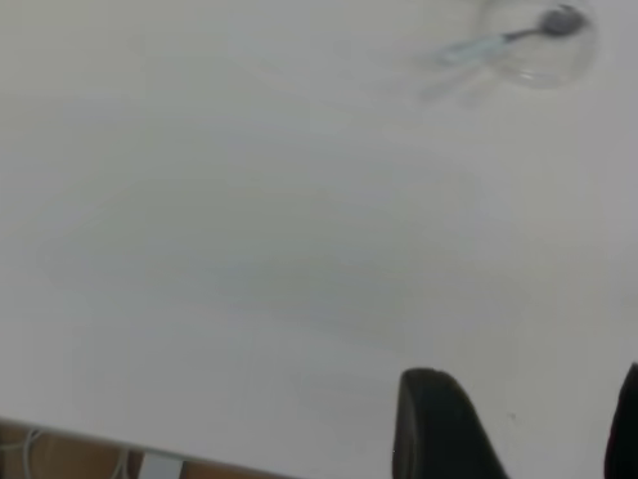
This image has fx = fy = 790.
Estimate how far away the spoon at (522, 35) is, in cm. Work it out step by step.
True size: about 11.1 cm
Edge pixels: (448, 63), (582, 14)
Apparent size = sqrt((582 - 448)^2 + (63 - 14)^2) = 143 px
Distance = focal length * true size / apparent size = 790 * 11.1 / 143 = 61.3 cm
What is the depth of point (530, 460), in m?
0.458
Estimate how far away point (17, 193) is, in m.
0.540
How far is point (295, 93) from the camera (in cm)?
57.1
